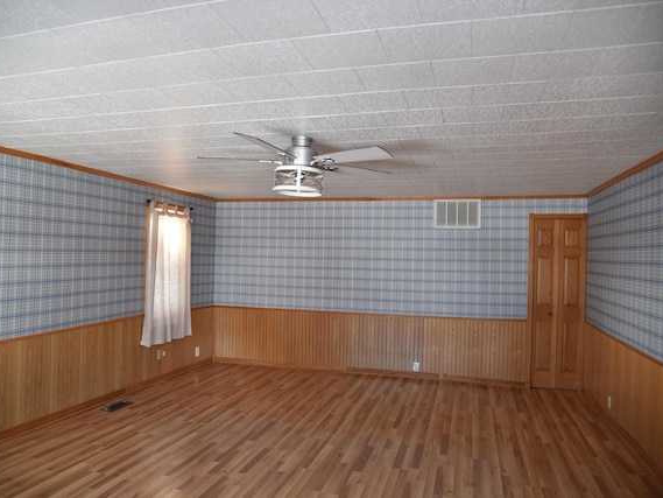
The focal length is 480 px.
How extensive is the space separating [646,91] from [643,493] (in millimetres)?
2719

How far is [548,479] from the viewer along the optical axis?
11.7 feet

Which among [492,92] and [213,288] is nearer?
[492,92]

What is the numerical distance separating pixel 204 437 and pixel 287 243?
3.47m

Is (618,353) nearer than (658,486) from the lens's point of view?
No

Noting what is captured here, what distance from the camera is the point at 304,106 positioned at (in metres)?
2.72

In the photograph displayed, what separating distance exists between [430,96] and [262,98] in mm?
887

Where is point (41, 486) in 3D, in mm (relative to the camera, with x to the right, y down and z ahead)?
(-1972, 1615, 3255)

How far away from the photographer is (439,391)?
19.7ft

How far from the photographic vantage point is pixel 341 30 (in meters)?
1.82

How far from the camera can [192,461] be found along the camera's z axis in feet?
12.4

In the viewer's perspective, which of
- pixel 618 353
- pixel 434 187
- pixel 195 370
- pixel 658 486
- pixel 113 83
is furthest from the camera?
pixel 195 370

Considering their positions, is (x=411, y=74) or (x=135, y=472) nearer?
(x=411, y=74)

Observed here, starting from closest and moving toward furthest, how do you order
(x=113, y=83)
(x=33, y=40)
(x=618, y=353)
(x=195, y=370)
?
1. (x=33, y=40)
2. (x=113, y=83)
3. (x=618, y=353)
4. (x=195, y=370)

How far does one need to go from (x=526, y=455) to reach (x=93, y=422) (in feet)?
12.8

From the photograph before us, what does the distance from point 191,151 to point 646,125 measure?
3190 millimetres

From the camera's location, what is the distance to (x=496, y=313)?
254 inches

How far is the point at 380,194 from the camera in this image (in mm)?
6464

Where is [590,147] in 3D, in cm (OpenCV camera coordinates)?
(189, -74, 359)

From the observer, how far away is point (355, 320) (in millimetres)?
6880

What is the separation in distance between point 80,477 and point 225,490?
3.50 feet

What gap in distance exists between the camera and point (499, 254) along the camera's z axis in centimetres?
645

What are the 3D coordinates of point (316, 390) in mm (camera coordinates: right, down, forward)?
(-187, 1726, 5935)
